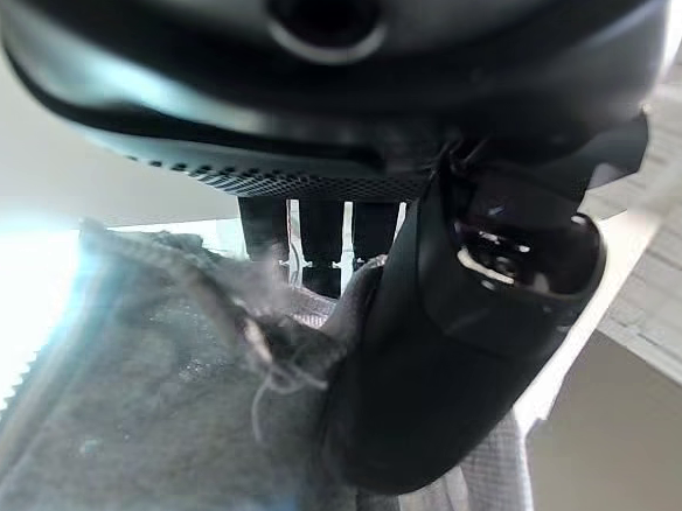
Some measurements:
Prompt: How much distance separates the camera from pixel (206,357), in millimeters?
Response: 100

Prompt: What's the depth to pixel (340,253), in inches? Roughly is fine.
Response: 6

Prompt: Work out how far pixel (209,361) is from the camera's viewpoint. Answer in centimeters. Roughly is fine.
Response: 10

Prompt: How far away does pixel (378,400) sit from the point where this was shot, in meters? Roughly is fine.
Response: 0.07

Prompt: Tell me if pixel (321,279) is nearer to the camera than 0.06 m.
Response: No.

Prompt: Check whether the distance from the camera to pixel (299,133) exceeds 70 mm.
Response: No.

